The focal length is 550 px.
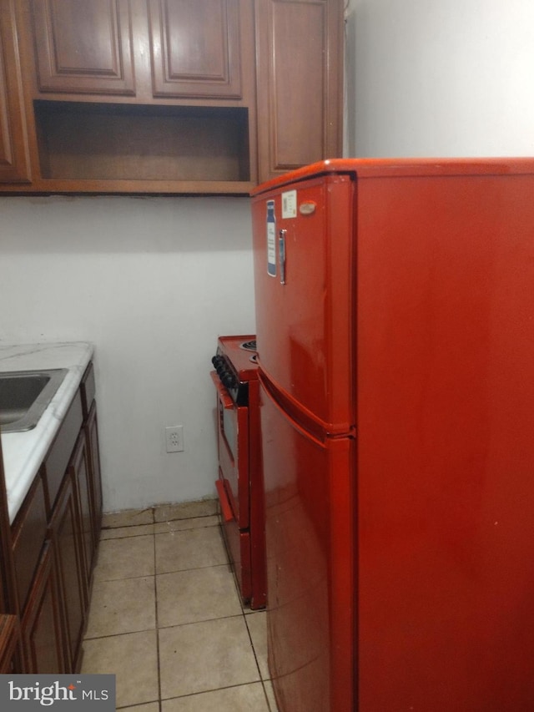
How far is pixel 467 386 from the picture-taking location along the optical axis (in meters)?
1.04

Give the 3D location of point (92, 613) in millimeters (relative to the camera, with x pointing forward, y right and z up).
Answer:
(2061, -657, -966)

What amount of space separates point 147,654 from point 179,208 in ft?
5.99

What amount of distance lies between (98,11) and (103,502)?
6.98 feet

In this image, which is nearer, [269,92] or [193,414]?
[269,92]

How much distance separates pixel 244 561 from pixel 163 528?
73 centimetres

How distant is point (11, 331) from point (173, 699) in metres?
1.65

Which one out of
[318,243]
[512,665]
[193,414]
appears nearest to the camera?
[318,243]

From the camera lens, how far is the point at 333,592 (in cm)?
108

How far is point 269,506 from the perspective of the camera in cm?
149

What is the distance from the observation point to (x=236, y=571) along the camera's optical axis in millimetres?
2178

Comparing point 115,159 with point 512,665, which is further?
point 115,159

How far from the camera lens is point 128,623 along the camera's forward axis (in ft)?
6.58

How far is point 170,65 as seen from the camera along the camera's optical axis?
82.7 inches

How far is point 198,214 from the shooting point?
8.40 feet

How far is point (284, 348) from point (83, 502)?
117 cm

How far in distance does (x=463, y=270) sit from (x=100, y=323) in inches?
76.1

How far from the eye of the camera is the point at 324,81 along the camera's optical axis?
2.21m

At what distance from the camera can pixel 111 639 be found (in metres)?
1.93

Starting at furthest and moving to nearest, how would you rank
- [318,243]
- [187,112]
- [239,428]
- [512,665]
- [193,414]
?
[193,414], [187,112], [239,428], [512,665], [318,243]

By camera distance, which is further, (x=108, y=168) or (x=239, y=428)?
(x=108, y=168)

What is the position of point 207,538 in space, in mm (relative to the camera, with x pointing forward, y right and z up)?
(2535, -276, -845)

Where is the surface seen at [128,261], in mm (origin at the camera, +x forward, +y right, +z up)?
(2529, -641, 435)
